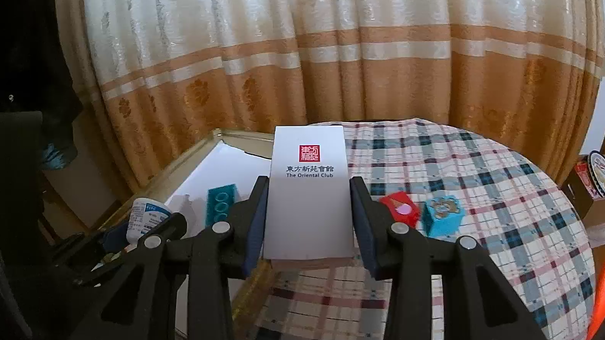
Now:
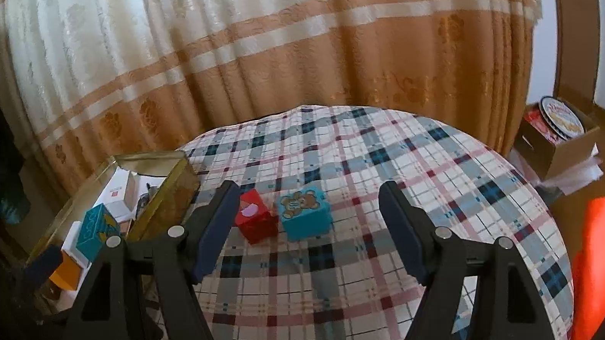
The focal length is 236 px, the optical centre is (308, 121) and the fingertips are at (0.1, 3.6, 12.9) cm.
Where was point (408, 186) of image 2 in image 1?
[507, 206]
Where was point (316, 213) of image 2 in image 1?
[457, 217]
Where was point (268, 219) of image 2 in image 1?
[416, 218]
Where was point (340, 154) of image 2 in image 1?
[456, 171]
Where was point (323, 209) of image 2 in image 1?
[462, 214]
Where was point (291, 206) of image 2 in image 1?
[439, 209]
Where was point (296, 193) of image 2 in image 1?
[441, 199]
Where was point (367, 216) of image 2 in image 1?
[481, 224]
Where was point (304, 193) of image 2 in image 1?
[447, 200]
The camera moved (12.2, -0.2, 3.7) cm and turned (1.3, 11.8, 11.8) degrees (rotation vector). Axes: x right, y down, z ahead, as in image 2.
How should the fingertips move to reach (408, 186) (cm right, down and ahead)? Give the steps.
Match in image 1: (507, 206)
Lens distortion: too large to triangulate
Depth by eye ~ 21.1 cm
Right of the camera ~ 9.8 cm
Down from the camera ~ 6.3 cm
Offset = (right, down, depth) - fingertips = (9.8, 6.3, 21.1) - (0.1, 3.6, 12.9) = (9.7, 2.7, 8.2) cm
Between the fingers? no
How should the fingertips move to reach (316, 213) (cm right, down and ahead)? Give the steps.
Match in image 1: (457, 217)
Lens distortion: too large to triangulate
Depth by eye ~ 18.3 cm
Right of the camera ~ 0.6 cm
Down from the camera ~ 7.6 cm
Offset = (right, down, depth) - fingertips = (0.6, 7.6, 18.3) - (0.1, 3.6, 12.9) = (0.5, 4.0, 5.4) cm
Between the fingers? no
